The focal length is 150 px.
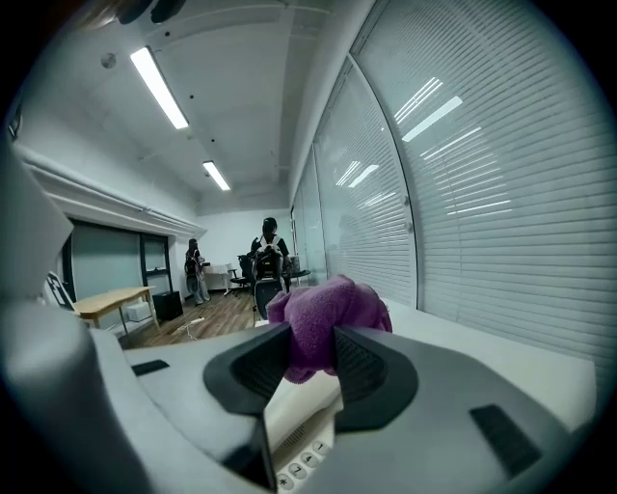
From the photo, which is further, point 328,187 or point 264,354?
point 328,187

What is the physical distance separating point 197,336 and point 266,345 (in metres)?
2.46

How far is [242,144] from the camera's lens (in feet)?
8.59

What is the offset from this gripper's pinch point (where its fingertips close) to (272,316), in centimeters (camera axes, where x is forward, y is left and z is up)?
(1.2, 2.6, -0.5)

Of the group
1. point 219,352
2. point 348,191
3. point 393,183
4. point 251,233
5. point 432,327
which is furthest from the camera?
point 251,233

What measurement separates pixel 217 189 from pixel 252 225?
166.5 centimetres

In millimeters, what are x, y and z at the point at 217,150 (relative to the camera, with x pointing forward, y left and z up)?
(2571, 2083, 2254)

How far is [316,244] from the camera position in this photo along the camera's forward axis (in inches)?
73.76

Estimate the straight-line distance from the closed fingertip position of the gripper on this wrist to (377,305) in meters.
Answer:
0.06

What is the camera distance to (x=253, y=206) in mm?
4284

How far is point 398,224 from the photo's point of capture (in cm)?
55.6

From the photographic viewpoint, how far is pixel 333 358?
3.52 inches

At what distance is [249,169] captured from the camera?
357.8 cm

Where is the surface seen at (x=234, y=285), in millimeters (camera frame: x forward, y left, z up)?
(3912, 2193, -1020)

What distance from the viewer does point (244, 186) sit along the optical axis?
4.25m

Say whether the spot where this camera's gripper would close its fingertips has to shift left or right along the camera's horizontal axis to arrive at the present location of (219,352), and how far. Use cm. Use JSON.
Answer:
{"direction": "left", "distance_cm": 3.6}

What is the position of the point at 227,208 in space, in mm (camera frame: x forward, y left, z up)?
(4091, 2584, 1285)

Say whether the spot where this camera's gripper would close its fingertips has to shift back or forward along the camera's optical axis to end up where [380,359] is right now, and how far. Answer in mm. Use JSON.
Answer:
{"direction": "back", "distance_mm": 51}

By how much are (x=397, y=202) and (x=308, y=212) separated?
1.67 m

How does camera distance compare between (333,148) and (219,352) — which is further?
(333,148)

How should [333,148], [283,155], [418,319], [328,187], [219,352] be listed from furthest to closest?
[283,155] > [328,187] > [333,148] > [418,319] > [219,352]

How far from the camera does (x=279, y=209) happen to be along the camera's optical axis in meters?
4.47

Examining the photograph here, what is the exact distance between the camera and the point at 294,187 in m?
3.21

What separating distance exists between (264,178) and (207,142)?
6.771 ft

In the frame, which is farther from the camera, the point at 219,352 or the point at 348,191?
the point at 348,191

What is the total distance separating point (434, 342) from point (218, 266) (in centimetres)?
431.0

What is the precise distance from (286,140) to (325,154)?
2199mm
